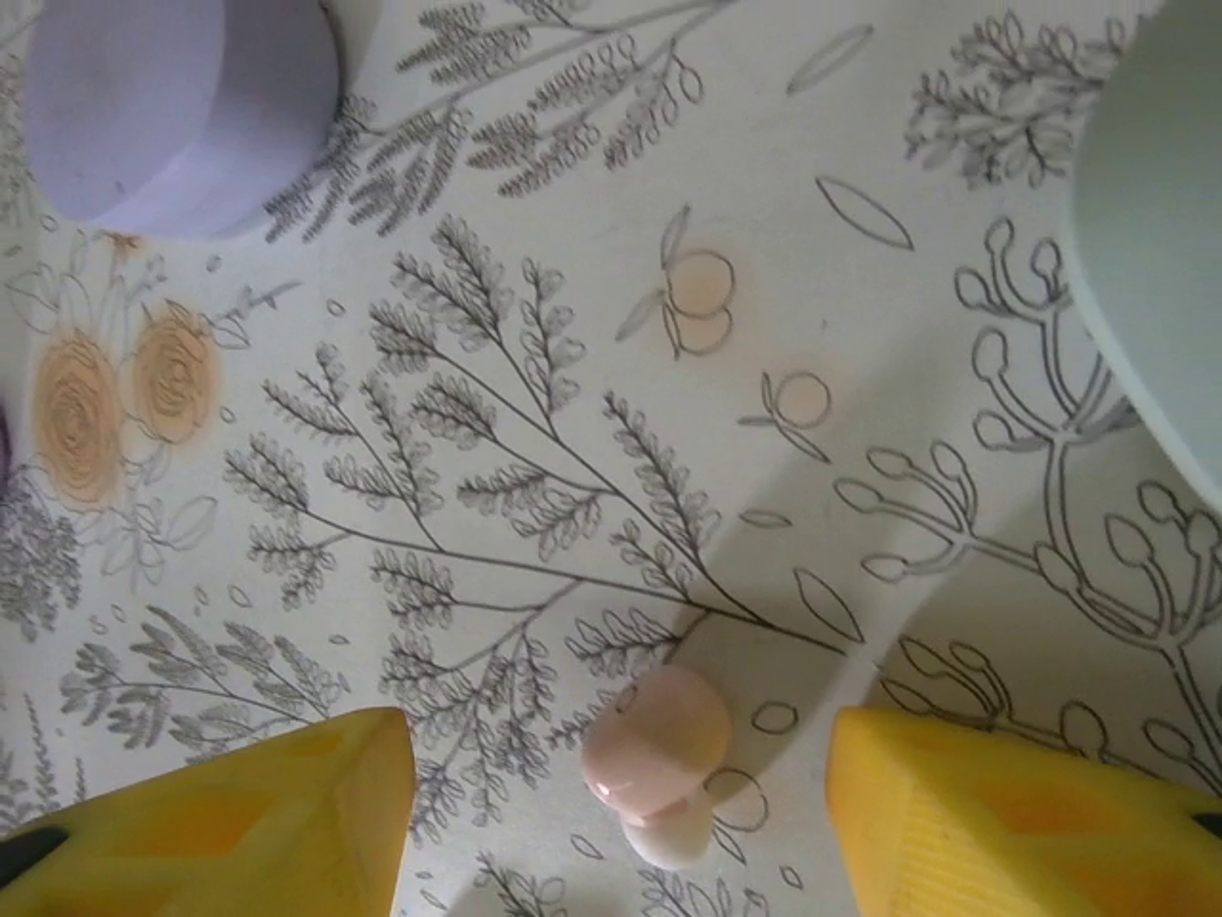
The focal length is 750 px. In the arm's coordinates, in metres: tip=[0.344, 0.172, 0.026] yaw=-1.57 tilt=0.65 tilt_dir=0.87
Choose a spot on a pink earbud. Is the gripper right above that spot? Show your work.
Pink earbud: pixel (659, 755)
Where the gripper would land: (633, 736)
Offset right in the picture ≈ 0.004 m
Offset up in the picture ≈ -0.002 m
Picture right, in the arm's axes = (cos(yaw), sin(yaw)) = (cos(-1.57), sin(-1.57)) = (0.001, -1.000)
Picture up, in the arm's axes = (-sin(yaw), cos(yaw)) = (1.000, 0.001)
Move = offset right · picture right + offset up · picture up = 0.004 · (0.001, -1.000) + (-0.002) · (1.000, 0.001) = (-0.002, -0.004) m
Goal = tip + move = (0.344, 0.172) + (-0.002, -0.004) = (0.342, 0.168) m
Length of the move = √((-0.002)² + (-0.004)²) = 0.004 m
Lined up (within 0.02 m)? 0.004 < 0.02, so yes
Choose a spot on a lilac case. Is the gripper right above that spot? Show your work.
Lilac case: pixel (172, 96)
Where the gripper would land: (633, 736)
Offset right in the picture ≈ -0.065 m
Offset up in the picture ≈ 0.089 m
Picture right, in the arm's axes = (cos(yaw), sin(yaw)) = (cos(-1.57), sin(-1.57)) = (0.001, -1.000)
Picture up, in the arm's axes = (-sin(yaw), cos(yaw)) = (1.000, 0.001)
Move = offset right · picture right + offset up · picture up = -0.065 · (0.001, -1.000) + 0.089 · (1.000, 0.001) = (0.089, 0.065) m
Goal = tip + move = (0.344, 0.172) + (0.089, 0.065) = (0.433, 0.237) m
Length of the move = √(0.089² + 0.065²) = 0.110 m
Lined up (within 0.02 m)? 0.110 ≥ 0.02, so no
